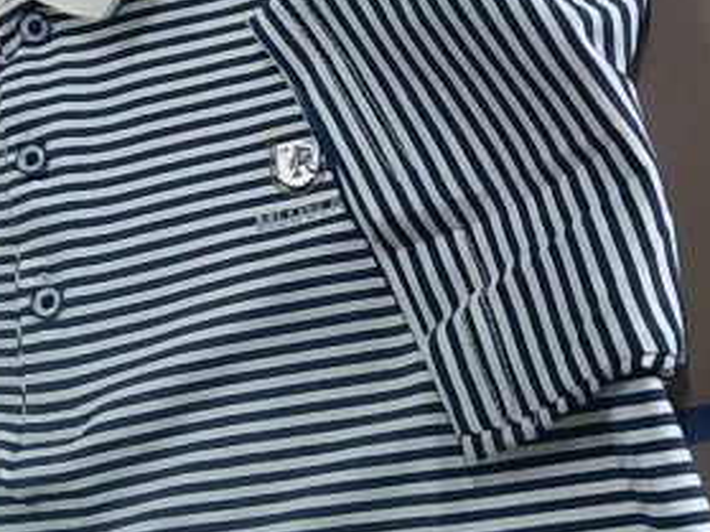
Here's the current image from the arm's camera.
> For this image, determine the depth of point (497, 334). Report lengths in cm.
about 32.3 cm
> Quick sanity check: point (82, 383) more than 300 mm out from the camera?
yep
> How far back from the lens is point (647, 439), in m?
about 0.297 m
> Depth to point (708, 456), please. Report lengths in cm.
about 30.2 cm
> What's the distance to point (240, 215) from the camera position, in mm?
about 381 mm
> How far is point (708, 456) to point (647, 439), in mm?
about 19 mm
